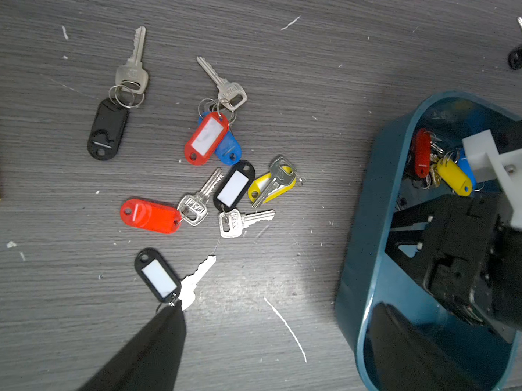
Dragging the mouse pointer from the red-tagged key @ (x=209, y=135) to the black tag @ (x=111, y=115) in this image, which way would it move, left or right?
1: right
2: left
2

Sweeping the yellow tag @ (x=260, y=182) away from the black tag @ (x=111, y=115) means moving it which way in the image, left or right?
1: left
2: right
2

